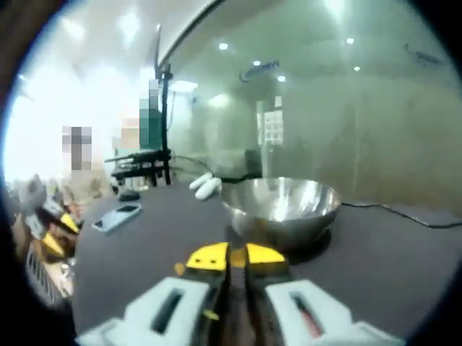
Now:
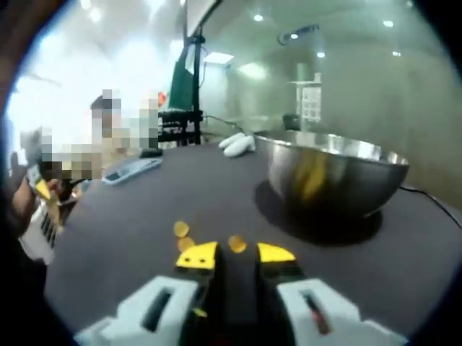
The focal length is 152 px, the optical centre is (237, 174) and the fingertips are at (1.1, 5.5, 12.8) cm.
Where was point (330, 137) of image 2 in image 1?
[281, 180]
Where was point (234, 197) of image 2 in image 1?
[210, 239]
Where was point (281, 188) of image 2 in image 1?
[243, 231]
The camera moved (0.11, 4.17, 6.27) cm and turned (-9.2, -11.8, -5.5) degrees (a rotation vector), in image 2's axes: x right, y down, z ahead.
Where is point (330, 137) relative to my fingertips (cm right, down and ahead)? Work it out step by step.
In image 1: (281, 180)
Lens distortion: too large to triangulate
Depth by eye ≈ 22.6 cm
Right of the camera ≈ 16.4 cm
Down from the camera ≈ -6.6 cm
Offset = (right, down, depth) − fingertips = (16.4, -6.6, 22.6) − (1.1, 5.5, 12.8) = (15.3, -12.1, 9.8) cm
Between the fingers? no
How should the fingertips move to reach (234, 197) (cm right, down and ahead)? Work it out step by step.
In image 1: (210, 239)
Lens distortion: too large to triangulate
Depth by eye ≈ 21.8 cm
Right of the camera = (x − centre x) × depth / focal length = (234 − 237) × 21.8 / 152 = -0.4 cm
Down from the camera = (y − centre y) × depth / focal length = (197 − 174) × 21.8 / 152 = 3.3 cm
Offset = (right, down, depth) − fingertips = (-0.4, 3.3, 21.8) − (1.1, 5.5, 12.8) = (-1.5, -2.2, 9.0) cm
Between the fingers? no
